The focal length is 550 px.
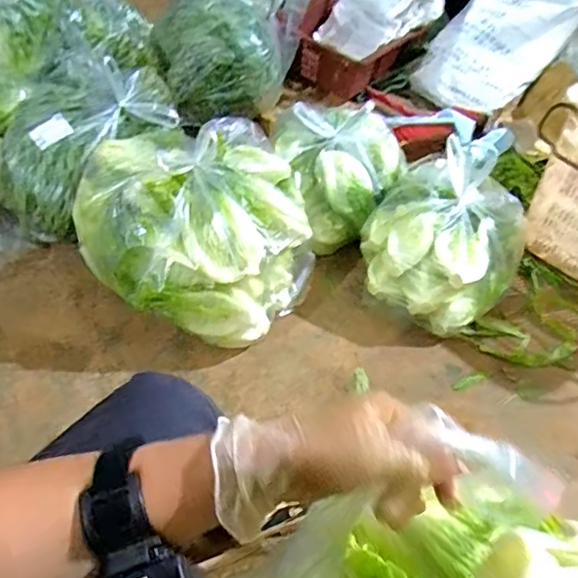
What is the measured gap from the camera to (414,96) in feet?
6.107

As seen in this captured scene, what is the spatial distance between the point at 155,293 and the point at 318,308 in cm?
34.9

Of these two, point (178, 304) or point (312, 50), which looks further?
point (312, 50)

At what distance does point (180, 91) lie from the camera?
4.801 ft

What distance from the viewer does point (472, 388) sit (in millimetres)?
1019

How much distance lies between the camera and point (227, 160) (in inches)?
39.05

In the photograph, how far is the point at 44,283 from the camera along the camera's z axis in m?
1.056

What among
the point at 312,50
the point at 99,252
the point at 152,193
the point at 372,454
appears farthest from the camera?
the point at 312,50

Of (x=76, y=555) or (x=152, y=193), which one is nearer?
(x=76, y=555)

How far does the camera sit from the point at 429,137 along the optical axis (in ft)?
5.097

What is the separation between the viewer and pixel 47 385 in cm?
96.4

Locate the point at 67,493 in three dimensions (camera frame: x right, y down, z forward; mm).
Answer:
(-126, 116, 311)

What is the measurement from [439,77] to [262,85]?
0.667 meters

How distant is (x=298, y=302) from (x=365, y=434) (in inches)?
30.97

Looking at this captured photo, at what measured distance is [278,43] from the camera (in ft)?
4.947

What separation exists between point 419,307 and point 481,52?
1167 millimetres

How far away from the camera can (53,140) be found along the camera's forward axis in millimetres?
1075

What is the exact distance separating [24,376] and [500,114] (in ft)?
4.919

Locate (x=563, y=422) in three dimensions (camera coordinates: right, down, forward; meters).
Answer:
(0.549, 0.267, 1.090)

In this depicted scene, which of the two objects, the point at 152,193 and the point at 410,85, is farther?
the point at 410,85

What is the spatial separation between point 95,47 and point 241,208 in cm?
83.2

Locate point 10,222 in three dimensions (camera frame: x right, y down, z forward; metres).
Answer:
(-0.569, -0.135, 1.115)

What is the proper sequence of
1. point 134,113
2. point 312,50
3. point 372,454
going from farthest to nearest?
point 312,50 > point 134,113 > point 372,454
